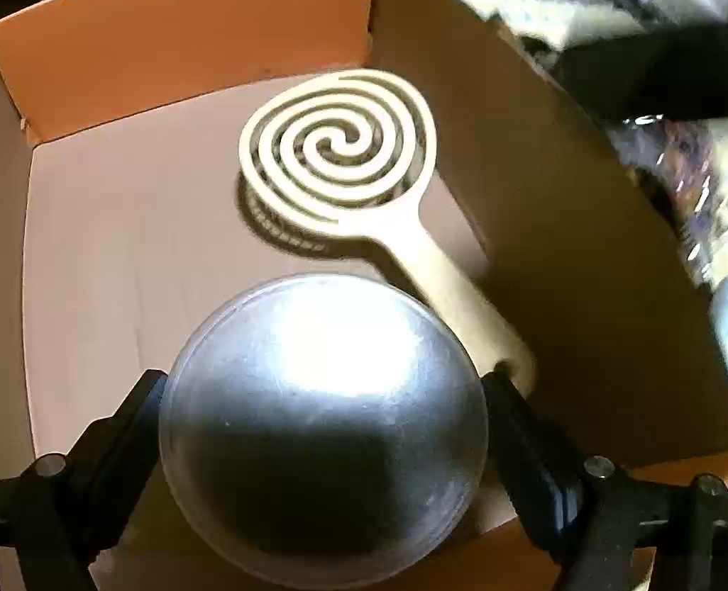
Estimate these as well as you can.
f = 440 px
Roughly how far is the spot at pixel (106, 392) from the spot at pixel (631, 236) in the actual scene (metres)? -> Somewhere around 0.215 metres.
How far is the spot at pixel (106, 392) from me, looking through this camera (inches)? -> Estimated at 6.4 inches.
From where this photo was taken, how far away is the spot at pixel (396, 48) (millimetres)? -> 229 millimetres or so.
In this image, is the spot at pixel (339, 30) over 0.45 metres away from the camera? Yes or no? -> No.
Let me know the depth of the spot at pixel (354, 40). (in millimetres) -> I'd say 242 millimetres.
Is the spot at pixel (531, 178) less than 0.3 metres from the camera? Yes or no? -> Yes.
